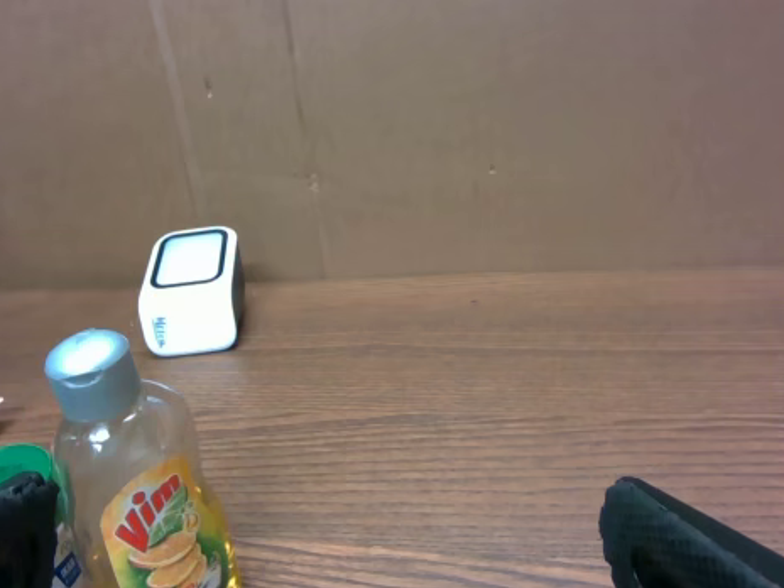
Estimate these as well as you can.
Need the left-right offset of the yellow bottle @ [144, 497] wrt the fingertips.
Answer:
Left 8.2 cm
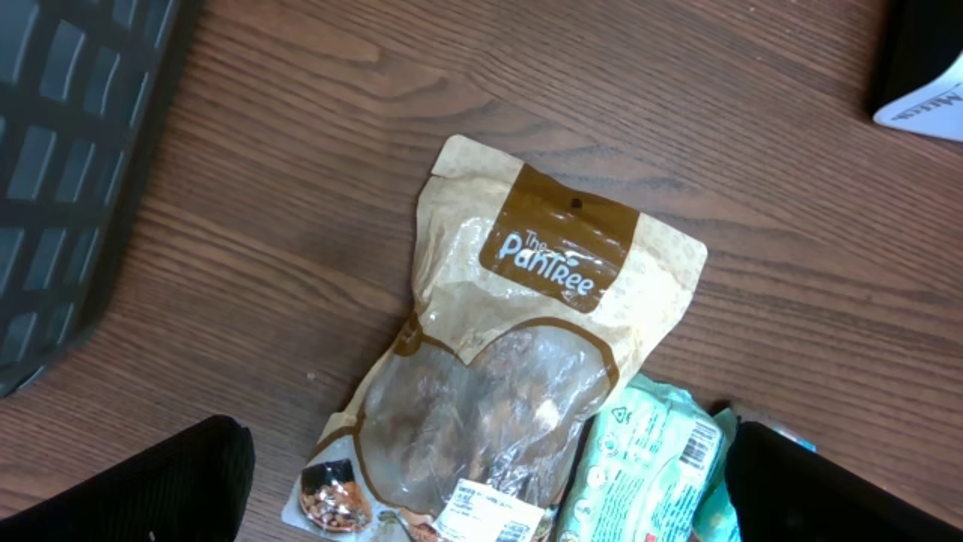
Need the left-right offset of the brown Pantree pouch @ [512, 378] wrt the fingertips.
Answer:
Right 1.5 cm
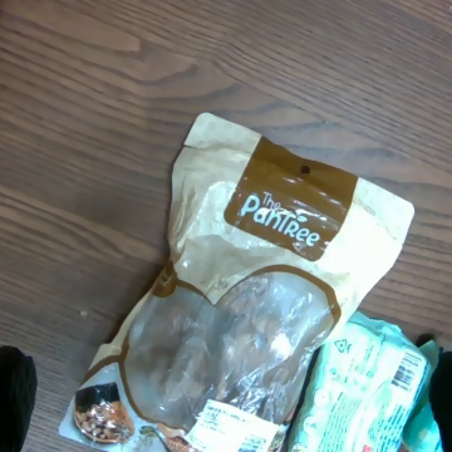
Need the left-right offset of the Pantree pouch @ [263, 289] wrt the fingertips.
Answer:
Right 2.2 cm
